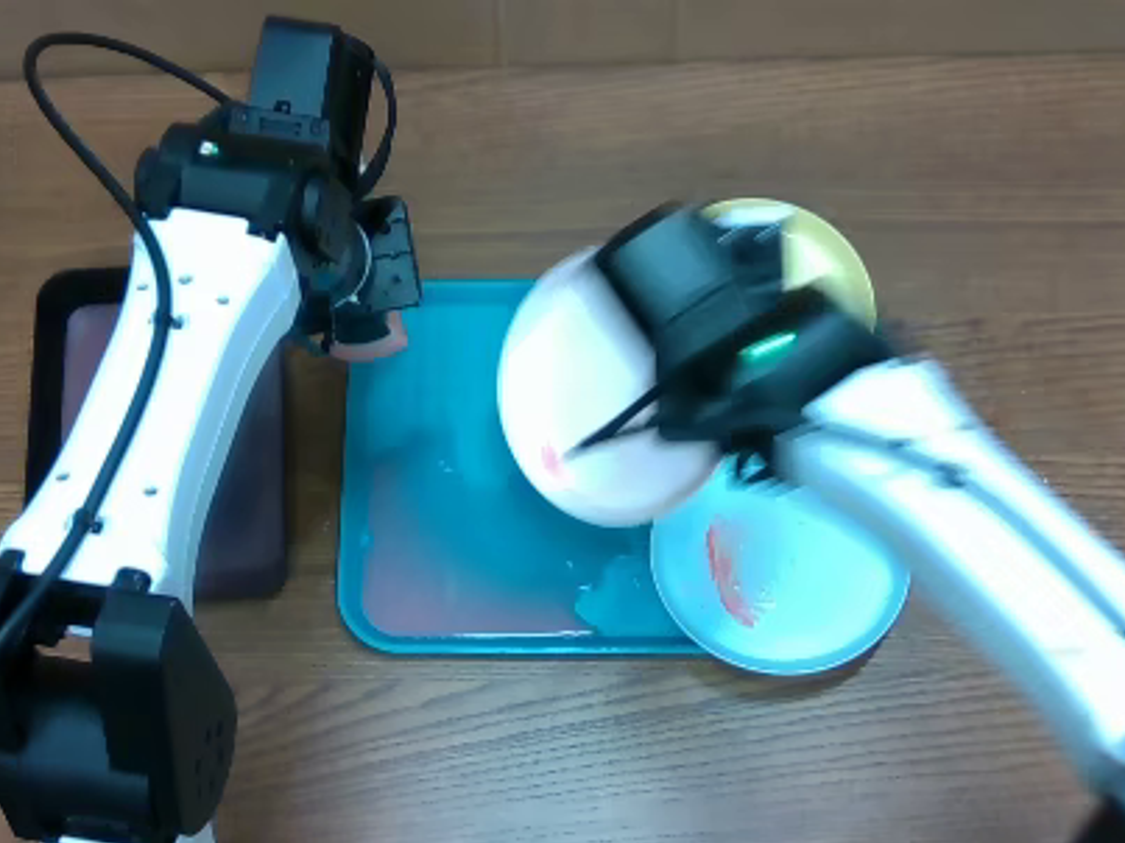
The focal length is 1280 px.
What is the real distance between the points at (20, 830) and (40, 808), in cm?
2.5
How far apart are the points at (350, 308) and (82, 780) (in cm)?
33.7
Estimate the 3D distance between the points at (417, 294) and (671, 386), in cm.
15.7
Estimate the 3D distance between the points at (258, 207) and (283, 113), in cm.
9.7
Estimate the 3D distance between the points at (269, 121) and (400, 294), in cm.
14.5
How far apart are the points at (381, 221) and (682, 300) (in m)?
0.232
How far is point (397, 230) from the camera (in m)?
0.740
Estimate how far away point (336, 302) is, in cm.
71.3
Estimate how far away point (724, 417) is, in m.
0.538
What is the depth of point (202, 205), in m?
0.547
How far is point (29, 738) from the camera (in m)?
0.490
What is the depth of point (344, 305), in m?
0.727
